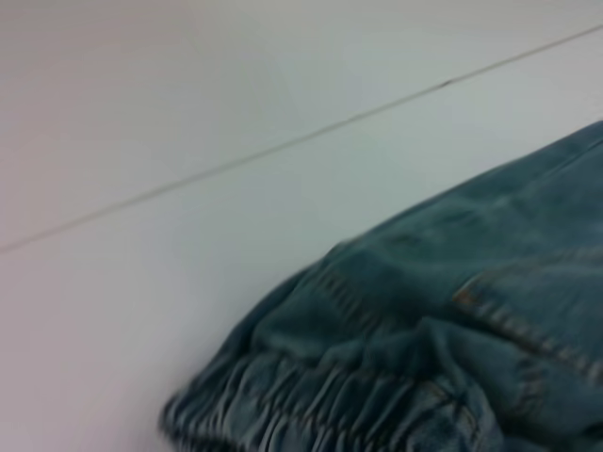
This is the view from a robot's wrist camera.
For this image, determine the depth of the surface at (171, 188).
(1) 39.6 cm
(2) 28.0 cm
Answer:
1
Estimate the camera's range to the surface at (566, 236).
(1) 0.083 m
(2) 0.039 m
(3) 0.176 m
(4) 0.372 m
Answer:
4
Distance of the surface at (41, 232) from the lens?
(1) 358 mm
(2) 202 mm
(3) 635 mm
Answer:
1
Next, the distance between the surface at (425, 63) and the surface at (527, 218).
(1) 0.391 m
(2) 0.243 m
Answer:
2
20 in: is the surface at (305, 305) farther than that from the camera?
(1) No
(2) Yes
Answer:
1
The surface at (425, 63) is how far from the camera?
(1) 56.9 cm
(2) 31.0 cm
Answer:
1
